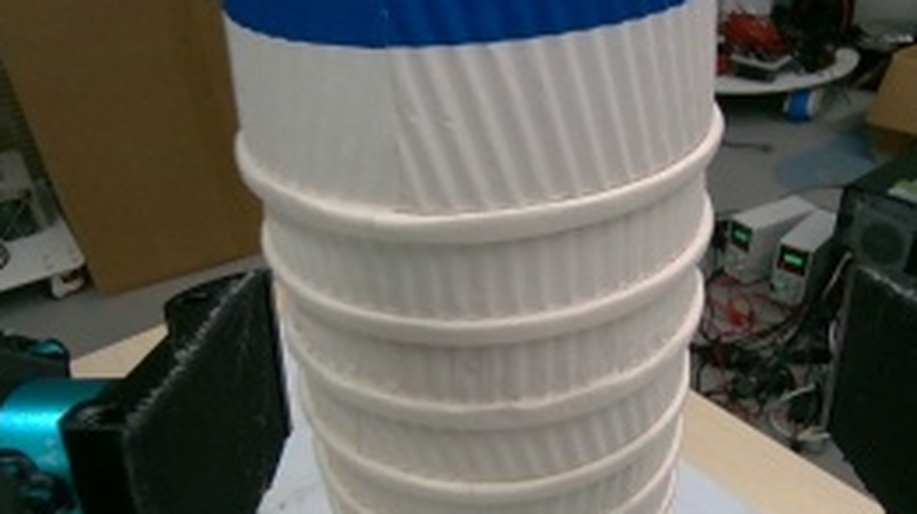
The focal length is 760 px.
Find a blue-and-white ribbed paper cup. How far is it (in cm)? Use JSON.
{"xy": [474, 75], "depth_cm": 8.9}
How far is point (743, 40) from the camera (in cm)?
265.4
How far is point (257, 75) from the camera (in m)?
0.099
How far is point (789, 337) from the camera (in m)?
1.607
